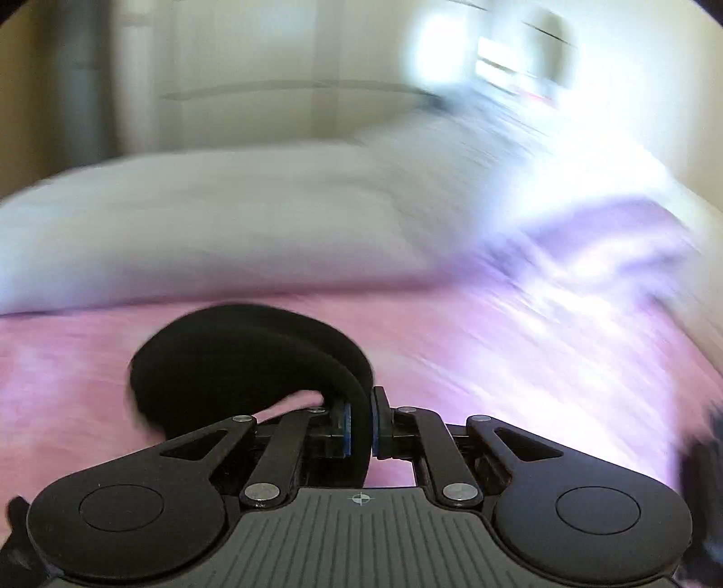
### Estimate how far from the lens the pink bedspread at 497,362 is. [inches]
14.3 in

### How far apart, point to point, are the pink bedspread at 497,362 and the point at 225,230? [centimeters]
36.2 cm

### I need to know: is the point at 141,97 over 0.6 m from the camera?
yep

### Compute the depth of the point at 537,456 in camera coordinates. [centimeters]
6.8 cm

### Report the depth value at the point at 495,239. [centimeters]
42.1 cm

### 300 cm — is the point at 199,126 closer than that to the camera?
yep

